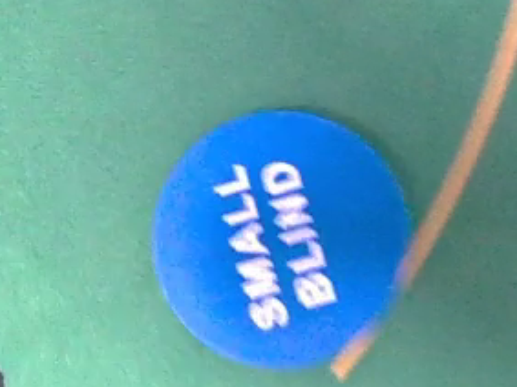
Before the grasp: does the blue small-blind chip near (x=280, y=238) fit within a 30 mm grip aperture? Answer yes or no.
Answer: no
